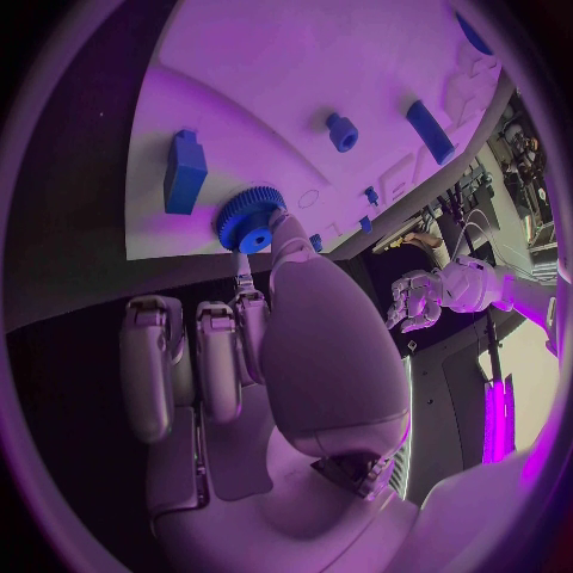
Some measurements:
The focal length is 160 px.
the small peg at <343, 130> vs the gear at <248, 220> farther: the gear
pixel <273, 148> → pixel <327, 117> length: 3cm
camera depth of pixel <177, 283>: 18cm
